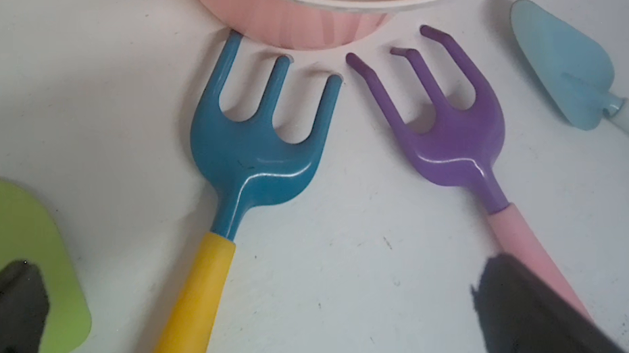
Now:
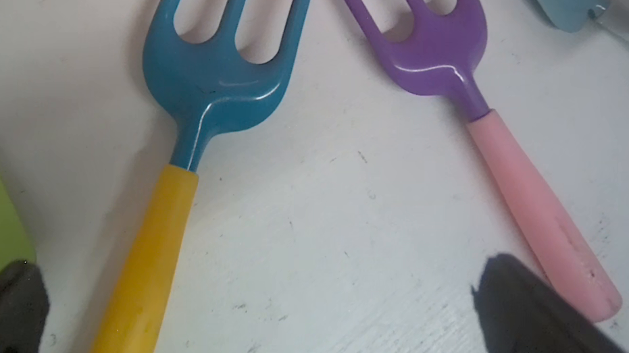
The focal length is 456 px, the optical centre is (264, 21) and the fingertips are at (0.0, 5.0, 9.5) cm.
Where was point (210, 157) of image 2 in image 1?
[247, 232]
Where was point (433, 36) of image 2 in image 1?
[454, 130]
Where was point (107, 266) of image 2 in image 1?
[150, 329]
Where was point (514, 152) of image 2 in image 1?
[533, 246]
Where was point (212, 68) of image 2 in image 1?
[251, 145]
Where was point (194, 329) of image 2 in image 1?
out of view
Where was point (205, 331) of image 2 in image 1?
out of view
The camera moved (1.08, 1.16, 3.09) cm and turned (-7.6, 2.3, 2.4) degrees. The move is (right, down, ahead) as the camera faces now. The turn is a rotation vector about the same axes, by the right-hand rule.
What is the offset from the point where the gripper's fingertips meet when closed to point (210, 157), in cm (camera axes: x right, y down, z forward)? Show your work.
In image 1: (247, 232)
Lens distortion: small
Without the rotation = (247, 232) rotated by (7.6, -2.3, -2.4) degrees = (237, 164)
Parallax in x = 237 - 210 = 27 px
Pixels from centre = 237 - 264 = -27 px
Depth = (focal length × move right - pixels from centre × move ahead) / parallax = (456 × 1.08 - (-27) × 3.09) / 27 = (492.48 - (-83.43)) / 27 = 575.91 / 27 = 21.3 cm
Right of the camera ≈ -2.5 cm
Down from the camera ≈ 6.0 cm
From the fingertips = (right, down, depth) - fingertips = (-2.5, 6.0, 21.3) - (0.0, 5.0, 9.5) = (-2.5, 1.0, 11.8) cm
If I closed now, would that point be between the fingertips? no
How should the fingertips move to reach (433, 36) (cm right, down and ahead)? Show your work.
In image 1: (454, 130)
Lens distortion: small, but non-square pixels can throw off triangulation
Depth ≈ 25.1 cm
Right of the camera = (x - centre x) × depth / focal length = (433 - 264) × 25.1 / 456 = 9.3 cm
Down from the camera = (y - centre y) × depth / focal length = (36 - 21) × 25.1 / 456 = 0.8 cm
From the fingertips = (right, down, depth) - fingertips = (9.3, 0.8, 25.1) - (0.0, 5.0, 9.5) = (9.3, -4.2, 15.6) cm
If I closed now, would that point be between the fingertips? no
